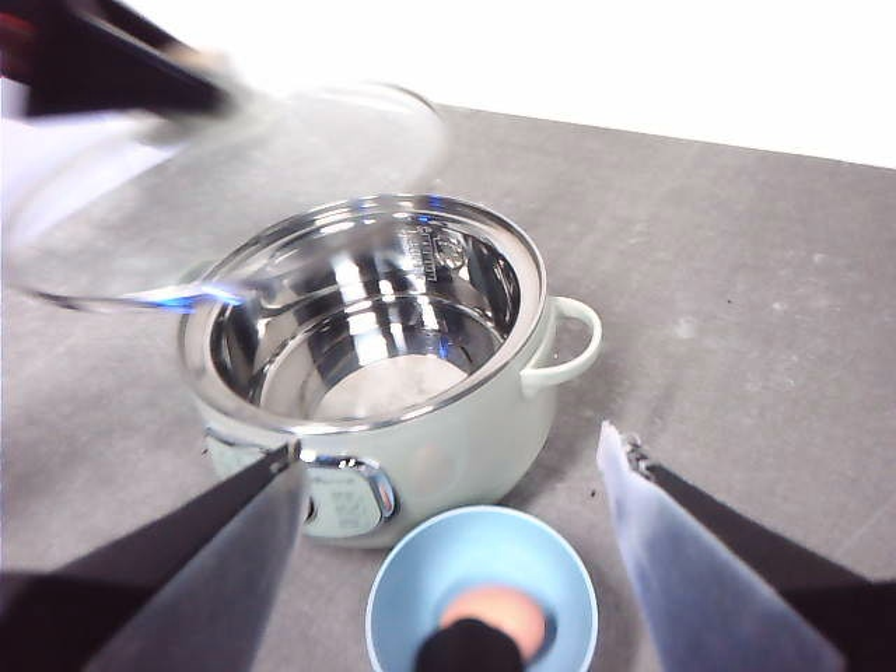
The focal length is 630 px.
### Would the fingertips undershoot the plate at pixel column 399, row 590 if the gripper advanced 9 cm?
Yes

### Can you tell me which way the gripper should slide sideways to line up with the plate at pixel column 399, row 590?
Left

### Lateral alignment with the egg: which direction should the gripper move?
Right

### Would the gripper fingertips overshoot the egg given a forward move of 8.4 cm?
No

